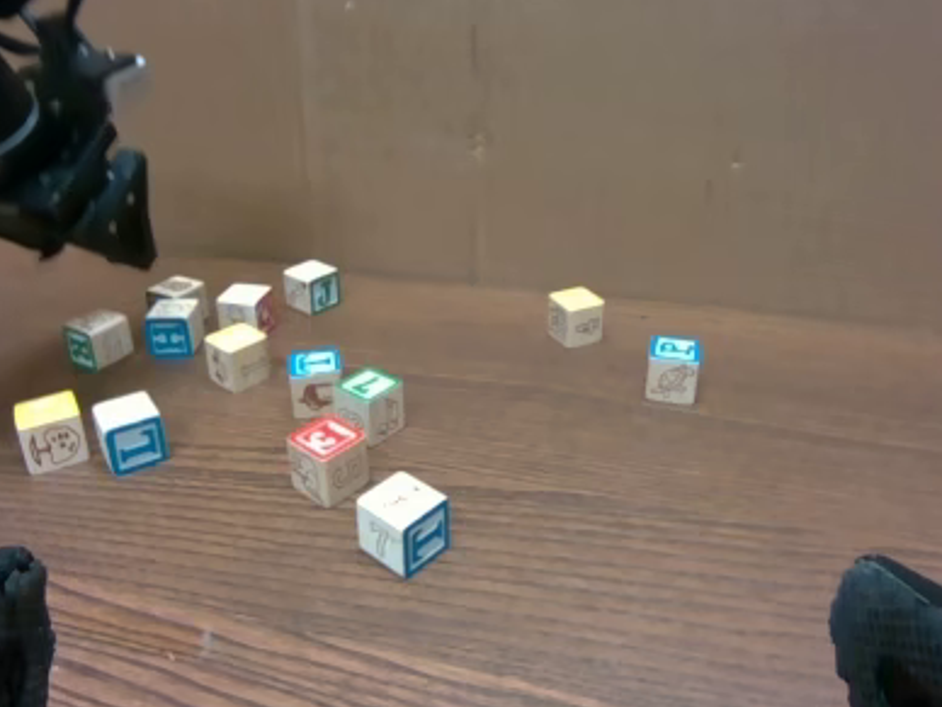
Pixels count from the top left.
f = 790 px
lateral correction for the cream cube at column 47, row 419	Left
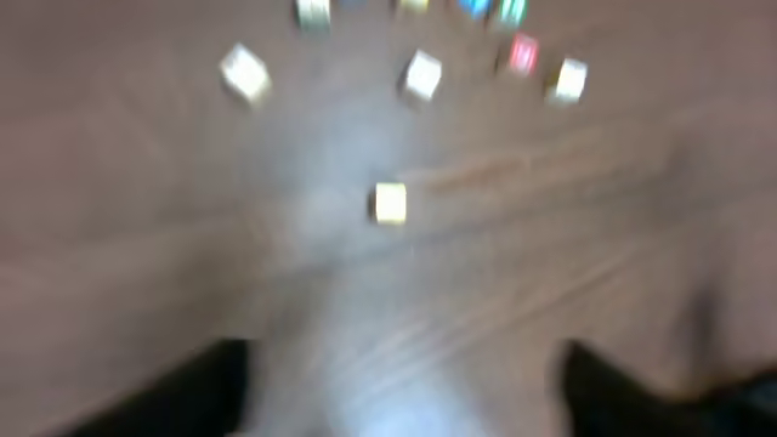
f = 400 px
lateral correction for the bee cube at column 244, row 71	Left
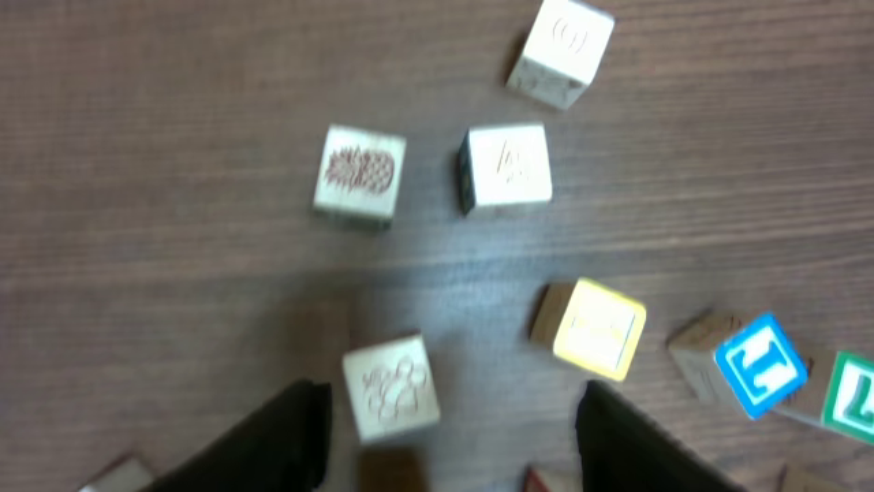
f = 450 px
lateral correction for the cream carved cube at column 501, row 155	Right
